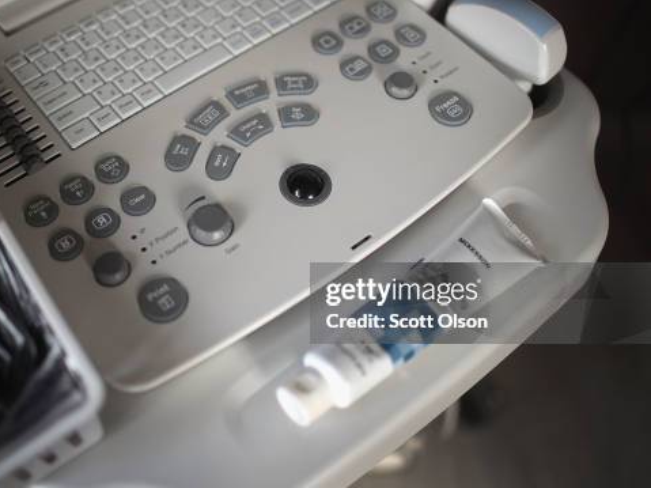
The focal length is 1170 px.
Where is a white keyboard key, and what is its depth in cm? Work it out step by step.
Position in the image: (193, 68)
Edge pixels: (158, 86), (227, 50)
Size in pixels = sqrt((227 - 158)**2 + (86 - 50)**2) = 78 px
True size ~ 5.7 cm
Depth = focal length * true size / size in pixels = 1170 * 5.7 / 78 = 85.5 cm
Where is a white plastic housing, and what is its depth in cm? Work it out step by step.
Position in the image: (510, 34)
Edge pixels: (455, 0), (563, 65)
Size in pixels = sqrt((563 - 455)**2 + (65 - 0)**2) = 126 px
True size ~ 9.0 cm
Depth = focal length * true size / size in pixels = 1170 * 9.0 / 126 = 83.6 cm
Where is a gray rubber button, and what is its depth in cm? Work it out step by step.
Position in the image: (162, 299)
Edge pixels: (137, 303), (188, 297)
Size in pixels = sqrt((188 - 137)**2 + (303 - 297)**2) = 51 px
True size ~ 3.3 cm
Depth = focal length * true size / size in pixels = 1170 * 3.3 / 51 = 75.7 cm
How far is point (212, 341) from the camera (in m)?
0.744
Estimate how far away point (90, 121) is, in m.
0.834
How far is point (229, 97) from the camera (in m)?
0.840
